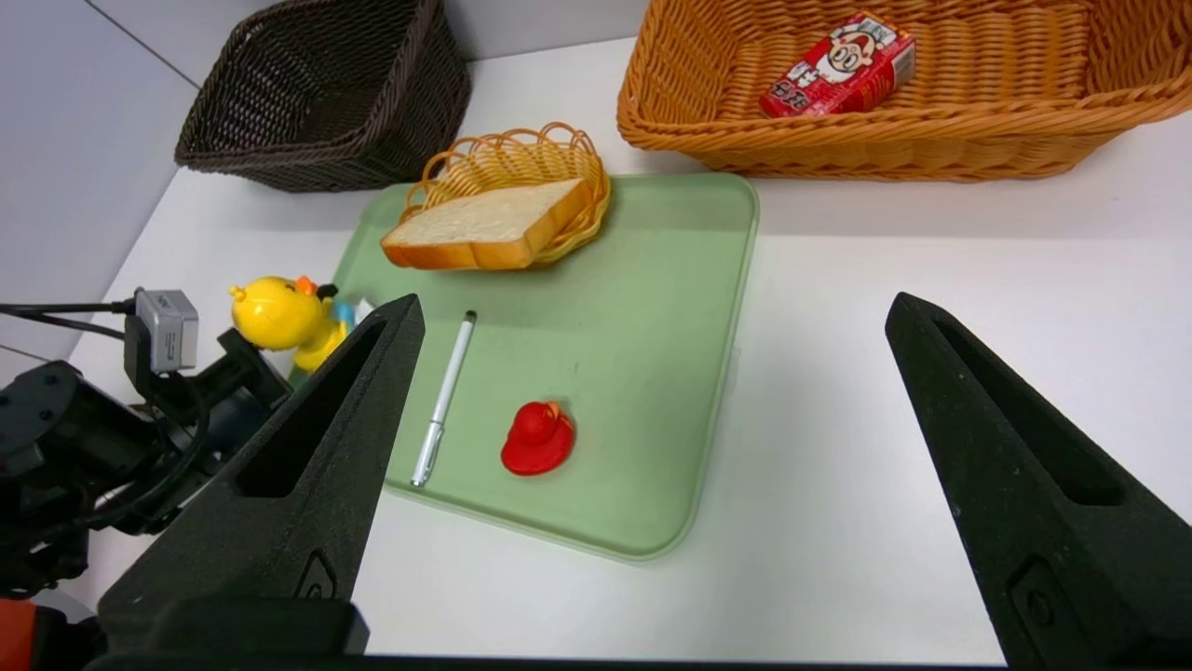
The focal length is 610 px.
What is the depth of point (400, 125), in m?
0.50
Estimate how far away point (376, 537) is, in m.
0.43
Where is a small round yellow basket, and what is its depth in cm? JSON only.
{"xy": [523, 157], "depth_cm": 47.2}
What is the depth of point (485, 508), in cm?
40.4
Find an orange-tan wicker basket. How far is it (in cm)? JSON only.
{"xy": [1049, 73], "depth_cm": 35.9}
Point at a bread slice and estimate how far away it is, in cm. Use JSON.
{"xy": [486, 231], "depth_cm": 39.5}
